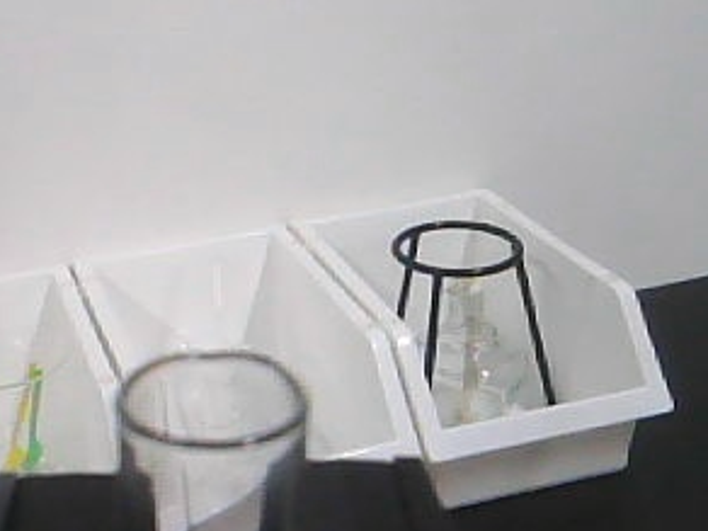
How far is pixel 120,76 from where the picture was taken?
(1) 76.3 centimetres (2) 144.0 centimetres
1
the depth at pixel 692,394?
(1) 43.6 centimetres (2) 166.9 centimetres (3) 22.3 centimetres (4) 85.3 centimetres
4
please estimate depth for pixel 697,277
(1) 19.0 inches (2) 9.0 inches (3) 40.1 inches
3
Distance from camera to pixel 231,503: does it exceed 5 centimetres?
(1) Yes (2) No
1
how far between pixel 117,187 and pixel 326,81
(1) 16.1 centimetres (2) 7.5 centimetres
1
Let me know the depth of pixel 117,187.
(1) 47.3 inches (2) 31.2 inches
2
